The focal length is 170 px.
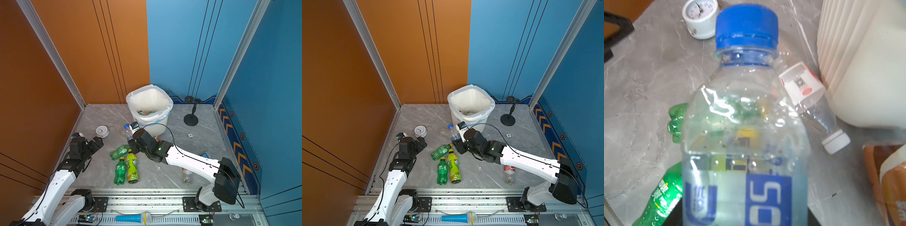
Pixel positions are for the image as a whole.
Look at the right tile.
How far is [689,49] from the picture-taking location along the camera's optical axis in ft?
1.213

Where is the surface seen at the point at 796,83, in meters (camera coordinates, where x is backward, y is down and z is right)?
(-0.244, -0.041, 0.057)

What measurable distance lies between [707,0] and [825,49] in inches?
11.01

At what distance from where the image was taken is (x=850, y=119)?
251mm

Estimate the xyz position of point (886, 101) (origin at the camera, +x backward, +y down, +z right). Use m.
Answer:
(-0.173, -0.011, 0.125)

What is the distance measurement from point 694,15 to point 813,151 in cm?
34.5

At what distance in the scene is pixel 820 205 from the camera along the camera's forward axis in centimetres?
25.3

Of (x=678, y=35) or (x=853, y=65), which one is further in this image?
(x=678, y=35)

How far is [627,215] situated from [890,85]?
394mm

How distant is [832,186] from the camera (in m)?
0.258

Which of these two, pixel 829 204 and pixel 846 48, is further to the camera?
pixel 829 204

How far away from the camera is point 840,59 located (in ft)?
0.657

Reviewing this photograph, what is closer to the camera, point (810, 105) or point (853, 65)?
point (853, 65)

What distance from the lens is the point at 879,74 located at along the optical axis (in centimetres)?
14.9

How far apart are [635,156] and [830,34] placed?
374mm

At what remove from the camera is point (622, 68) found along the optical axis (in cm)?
38.2

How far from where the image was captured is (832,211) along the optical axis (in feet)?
0.819
